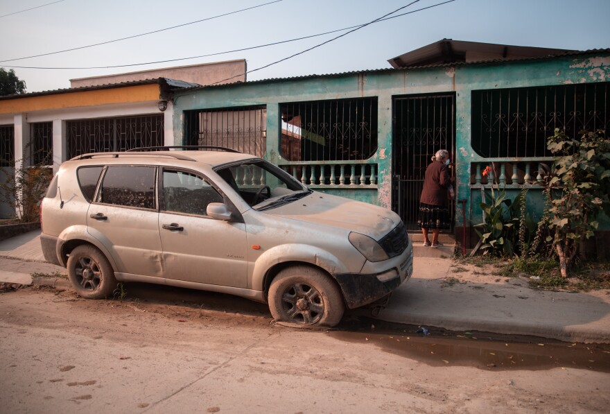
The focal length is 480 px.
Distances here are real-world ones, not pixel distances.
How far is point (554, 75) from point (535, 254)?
9.29 ft

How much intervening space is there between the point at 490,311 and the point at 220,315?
2.94m

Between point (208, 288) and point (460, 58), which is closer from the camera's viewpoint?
point (208, 288)

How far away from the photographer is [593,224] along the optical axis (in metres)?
6.13

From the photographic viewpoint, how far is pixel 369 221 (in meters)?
4.88

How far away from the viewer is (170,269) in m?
5.19

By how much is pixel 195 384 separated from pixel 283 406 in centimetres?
75

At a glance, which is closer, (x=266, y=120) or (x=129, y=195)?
(x=129, y=195)

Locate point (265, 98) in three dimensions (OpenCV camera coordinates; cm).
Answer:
(-79, -215, 945)

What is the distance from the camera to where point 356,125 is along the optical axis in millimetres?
8906

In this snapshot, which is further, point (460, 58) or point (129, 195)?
point (460, 58)

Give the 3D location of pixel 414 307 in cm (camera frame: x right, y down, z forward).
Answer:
(121, 111, 526)

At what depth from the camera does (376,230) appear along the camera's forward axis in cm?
470

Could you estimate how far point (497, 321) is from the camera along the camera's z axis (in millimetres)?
4734

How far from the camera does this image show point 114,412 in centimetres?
305

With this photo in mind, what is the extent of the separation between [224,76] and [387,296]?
16.4 m

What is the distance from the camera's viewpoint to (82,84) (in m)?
22.9

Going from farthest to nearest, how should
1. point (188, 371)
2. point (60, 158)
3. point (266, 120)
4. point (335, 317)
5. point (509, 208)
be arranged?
point (60, 158)
point (266, 120)
point (509, 208)
point (335, 317)
point (188, 371)

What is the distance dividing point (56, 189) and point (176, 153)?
5.44 ft

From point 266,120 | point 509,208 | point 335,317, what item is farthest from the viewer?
point 266,120

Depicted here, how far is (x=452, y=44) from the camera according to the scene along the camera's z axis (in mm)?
11211

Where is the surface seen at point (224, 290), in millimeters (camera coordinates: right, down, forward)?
(-846, 878, 4984)

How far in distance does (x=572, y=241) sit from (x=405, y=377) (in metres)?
4.17
